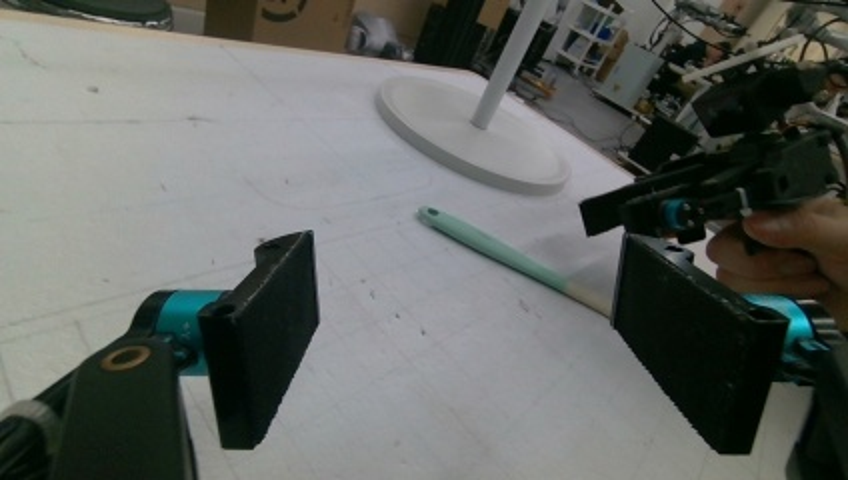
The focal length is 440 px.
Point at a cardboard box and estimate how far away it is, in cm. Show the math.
Location: (301, 25)
Edge pixels: (205, 26), (349, 26)
Apparent size = 349 - 205 = 144 px
Real size ~ 57.6 cm
Distance from the camera = focal length * real size / apparent size = 440 * 57.6 / 144 = 176.0 cm
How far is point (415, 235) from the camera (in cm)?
26.3
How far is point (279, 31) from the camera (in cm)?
164.7
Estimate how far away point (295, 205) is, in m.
0.241
